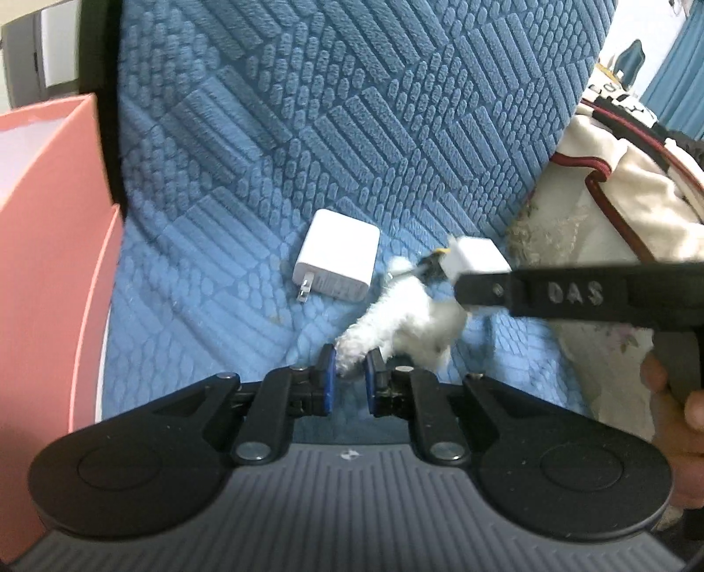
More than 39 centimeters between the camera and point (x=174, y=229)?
No
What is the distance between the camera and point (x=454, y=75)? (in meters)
The distance between the lens and point (x=454, y=75) is 0.201 meters.
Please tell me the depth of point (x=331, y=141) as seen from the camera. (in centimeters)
From the viewpoint of this photo, point (x=331, y=141) is 21.5 centimeters away.
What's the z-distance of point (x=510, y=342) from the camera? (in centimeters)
Point (x=510, y=342) has a depth from the camera of 25.8 centimeters.
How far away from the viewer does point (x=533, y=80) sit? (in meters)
From the viewpoint of this photo, point (x=533, y=80) is 0.213 meters away.
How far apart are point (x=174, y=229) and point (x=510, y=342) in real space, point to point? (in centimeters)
Straight-line distance, point (x=174, y=229) to point (x=510, y=342): 27.5 centimeters.
